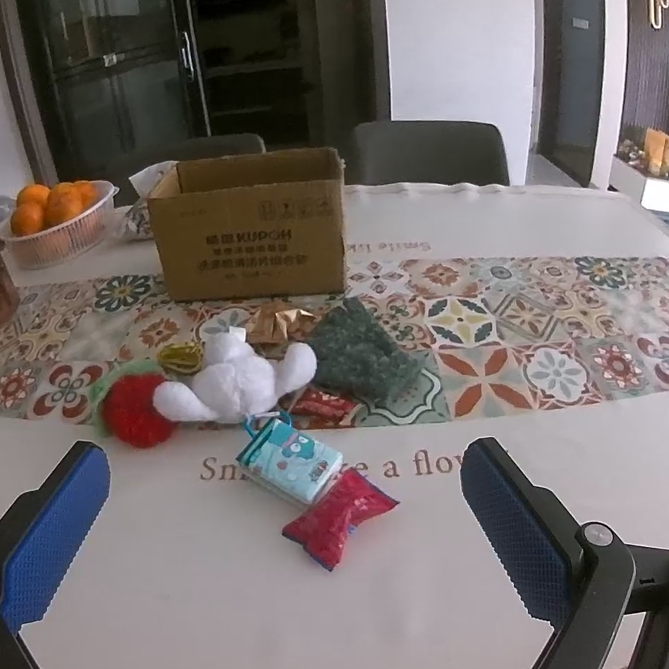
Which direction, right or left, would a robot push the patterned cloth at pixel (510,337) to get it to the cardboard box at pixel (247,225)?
left
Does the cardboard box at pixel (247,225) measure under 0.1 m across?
no
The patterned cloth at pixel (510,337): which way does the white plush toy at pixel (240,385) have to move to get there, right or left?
right
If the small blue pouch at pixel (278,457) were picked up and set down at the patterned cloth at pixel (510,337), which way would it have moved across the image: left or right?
right
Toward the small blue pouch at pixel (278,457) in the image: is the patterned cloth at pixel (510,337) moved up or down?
down
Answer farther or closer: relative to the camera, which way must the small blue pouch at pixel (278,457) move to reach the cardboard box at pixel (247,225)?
farther
